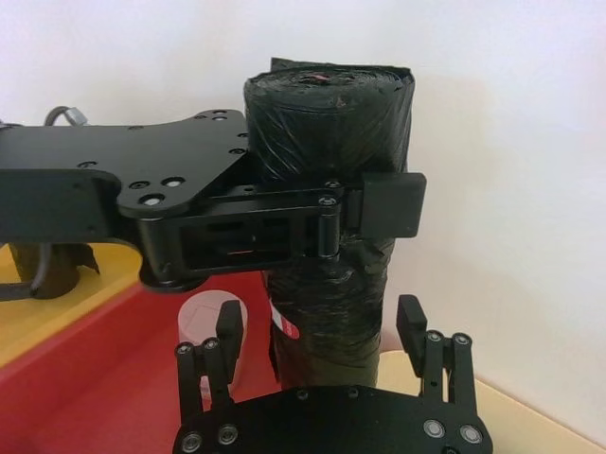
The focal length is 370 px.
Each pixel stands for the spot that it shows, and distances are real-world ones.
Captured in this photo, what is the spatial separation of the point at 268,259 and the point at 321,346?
2.28 inches

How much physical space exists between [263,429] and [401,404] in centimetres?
4.0

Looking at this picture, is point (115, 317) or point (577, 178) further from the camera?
point (115, 317)

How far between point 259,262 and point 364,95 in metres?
0.050

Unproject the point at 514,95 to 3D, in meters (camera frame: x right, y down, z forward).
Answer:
(0.108, -0.068, 0.190)

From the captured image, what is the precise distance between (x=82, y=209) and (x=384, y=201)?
0.281 feet

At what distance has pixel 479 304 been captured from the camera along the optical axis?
25.3 centimetres

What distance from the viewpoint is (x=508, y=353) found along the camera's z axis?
258mm

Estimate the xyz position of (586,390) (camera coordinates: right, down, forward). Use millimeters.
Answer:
(182, 105, 238)

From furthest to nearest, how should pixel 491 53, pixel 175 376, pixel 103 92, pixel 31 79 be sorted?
pixel 31 79, pixel 103 92, pixel 175 376, pixel 491 53

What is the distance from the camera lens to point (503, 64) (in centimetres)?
18.7

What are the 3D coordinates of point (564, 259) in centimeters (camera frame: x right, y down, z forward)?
(14.9, 1.9, 21.1)

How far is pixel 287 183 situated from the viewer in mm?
104

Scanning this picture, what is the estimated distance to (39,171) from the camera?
0.326 feet

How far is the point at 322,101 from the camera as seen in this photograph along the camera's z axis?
92 mm

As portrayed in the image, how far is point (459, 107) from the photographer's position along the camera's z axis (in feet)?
0.678

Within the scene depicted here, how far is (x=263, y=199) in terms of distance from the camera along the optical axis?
0.095 m

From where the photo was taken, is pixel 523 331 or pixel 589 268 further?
pixel 523 331

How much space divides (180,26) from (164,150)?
230mm

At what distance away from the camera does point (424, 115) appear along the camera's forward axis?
219mm

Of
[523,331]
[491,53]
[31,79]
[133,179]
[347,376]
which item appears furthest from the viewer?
[31,79]

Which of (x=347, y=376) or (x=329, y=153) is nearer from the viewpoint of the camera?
(x=329, y=153)

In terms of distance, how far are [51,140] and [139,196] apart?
58 millimetres
